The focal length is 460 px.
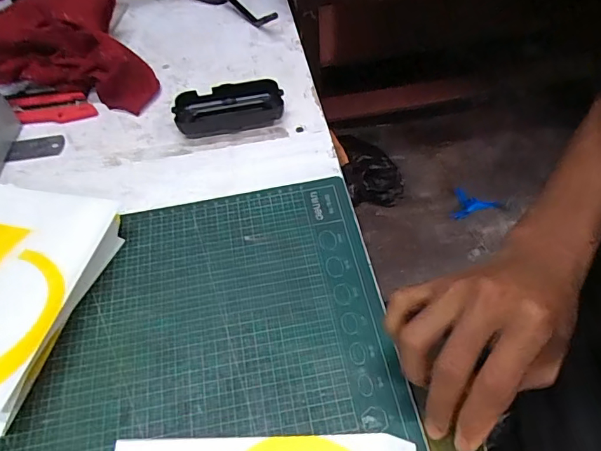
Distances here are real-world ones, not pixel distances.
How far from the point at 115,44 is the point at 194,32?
12.6cm

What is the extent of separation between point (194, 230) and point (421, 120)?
1.296 meters

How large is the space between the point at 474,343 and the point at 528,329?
2.8cm

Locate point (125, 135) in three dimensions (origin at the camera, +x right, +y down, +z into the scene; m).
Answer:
(-0.195, -0.100, 0.513)

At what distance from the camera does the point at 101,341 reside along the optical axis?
1.183 feet

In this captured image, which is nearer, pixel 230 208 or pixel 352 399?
pixel 352 399

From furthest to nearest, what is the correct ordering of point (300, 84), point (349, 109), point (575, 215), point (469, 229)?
point (469, 229) → point (349, 109) → point (300, 84) → point (575, 215)

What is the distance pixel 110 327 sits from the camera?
36.6cm

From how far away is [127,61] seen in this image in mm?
539

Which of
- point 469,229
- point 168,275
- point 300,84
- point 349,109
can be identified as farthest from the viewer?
point 469,229

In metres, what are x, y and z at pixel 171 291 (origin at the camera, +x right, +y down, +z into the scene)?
(-0.108, 0.055, 0.384)

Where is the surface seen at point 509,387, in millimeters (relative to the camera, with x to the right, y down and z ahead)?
(110, 85, 242)

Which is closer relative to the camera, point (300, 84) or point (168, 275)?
point (168, 275)

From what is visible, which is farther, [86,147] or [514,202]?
[514,202]

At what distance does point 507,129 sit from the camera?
1465 mm

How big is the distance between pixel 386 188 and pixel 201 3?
0.802m

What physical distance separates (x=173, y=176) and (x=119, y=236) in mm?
84

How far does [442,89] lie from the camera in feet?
3.855

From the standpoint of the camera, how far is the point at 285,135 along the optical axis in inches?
19.31

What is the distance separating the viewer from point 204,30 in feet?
2.081

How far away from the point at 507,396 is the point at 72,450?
0.281 m

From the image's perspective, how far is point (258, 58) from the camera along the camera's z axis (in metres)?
0.581

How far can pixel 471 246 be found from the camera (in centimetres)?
123.8
